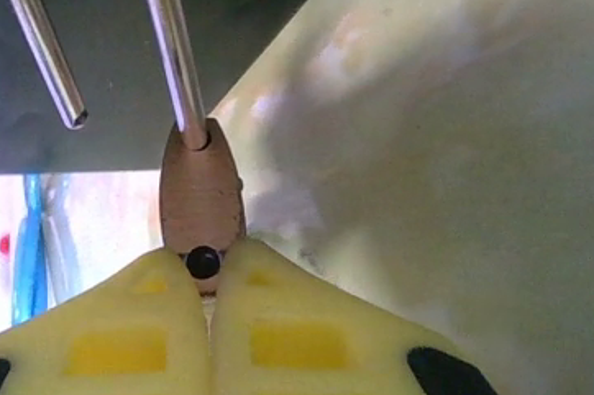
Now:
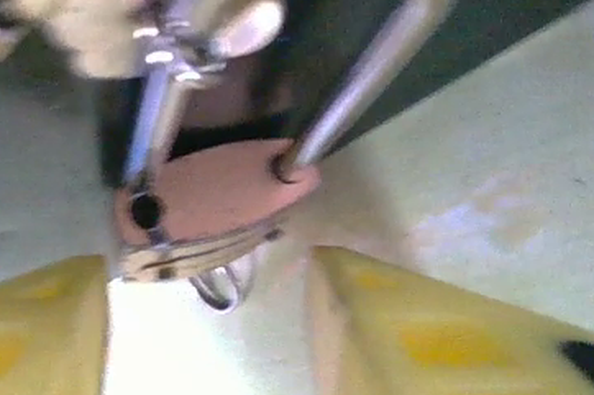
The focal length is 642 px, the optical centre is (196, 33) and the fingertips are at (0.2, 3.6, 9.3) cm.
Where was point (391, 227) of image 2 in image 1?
[295, 70]
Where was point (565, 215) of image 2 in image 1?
[379, 40]
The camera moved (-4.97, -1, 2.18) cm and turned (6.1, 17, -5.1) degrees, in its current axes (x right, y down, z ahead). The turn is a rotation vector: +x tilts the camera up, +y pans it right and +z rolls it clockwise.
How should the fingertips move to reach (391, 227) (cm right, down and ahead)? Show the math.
In image 1: (295, 70)
Lens distortion: small
Corrected for the turn = (295, 70) rotated by (-6.1, -17, 5.1) degrees = (96, 140)
Disparity in x = 96 - 391 = -295 px
Pixels from centre = 96 - 196 = -100 px
Depth = (focal length · move right - pixels from centre · move ahead) / disparity = (642 · (-4.97) - (-100) · 2.18) / (-295) = (-3190.74 - (-218)) / (-295) = -2972.74 / (-295) = 10.1 cm
Right of the camera = (x - centre x) · depth / focal length = (391 - 196) · 10.1 / 642 = 3.1 cm
Down from the camera = (y - centre y) · depth / focal length = (227 - 33) · 10.1 / 642 = 3.1 cm
Offset = (right, down, depth) - fingertips = (3.1, 3.1, 10.1) - (0.2, 3.6, 9.3) = (2.9, -0.5, 0.8) cm
Is that point where the fingertips would close? maybe
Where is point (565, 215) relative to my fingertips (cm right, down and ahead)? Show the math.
In image 1: (379, 40)
Lens distortion: small
Corrected for the turn = (379, 40) rotated by (-6.1, -17, 5.1) degrees = (180, 115)
Disparity in x = 180 - 565 = -385 px
Pixels from centre = 180 - 196 = -16 px
Depth = (focal length · move right - pixels from centre · move ahead) / disparity = (642 · (-4.97) - (-16) · 2.18) / (-385) = (-3190.74 - (-34.88)) / (-385) = -3155.86 / (-385) = 8.2 cm
Right of the camera = (x - centre x) · depth / focal length = (565 - 196) · 8.2 / 642 = 4.7 cm
Down from the camera = (y - centre y) · depth / focal length = (215 - 33) · 8.2 / 642 = 2.3 cm
Offset = (right, down, depth) - fingertips = (4.7, 2.3, 8.2) - (0.2, 3.6, 9.3) = (4.5, -1.3, -1.1) cm
Is that point where the fingertips would close? maybe
